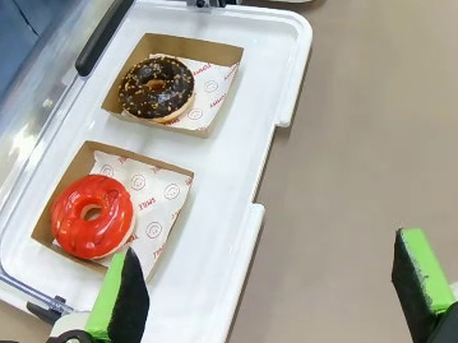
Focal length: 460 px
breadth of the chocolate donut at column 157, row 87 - 91 mm.
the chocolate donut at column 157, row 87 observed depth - 550 mm.
